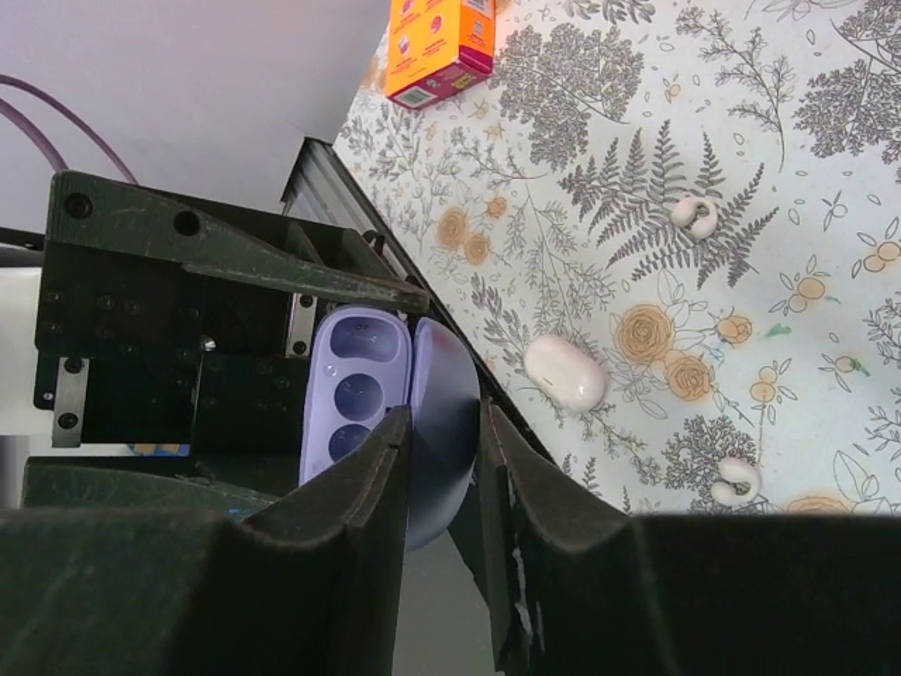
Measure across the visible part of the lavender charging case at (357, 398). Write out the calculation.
Physical size ≈ 2.6 cm
Edge pixels: (308, 392), (403, 404)
Size in pixels = √((403 - 308)² + (404 - 392)²) = 96 px
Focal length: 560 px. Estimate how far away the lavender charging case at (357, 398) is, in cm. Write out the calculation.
Depth = focal length · physical size / size in pixels = 560 · 2.6 / 96 = 15.2 cm
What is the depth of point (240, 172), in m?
0.700
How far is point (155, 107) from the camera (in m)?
0.603
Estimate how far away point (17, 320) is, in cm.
18.9
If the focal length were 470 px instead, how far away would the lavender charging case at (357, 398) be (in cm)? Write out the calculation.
Depth = focal length · physical size / size in pixels = 470 · 2.6 / 96 = 12.7 cm
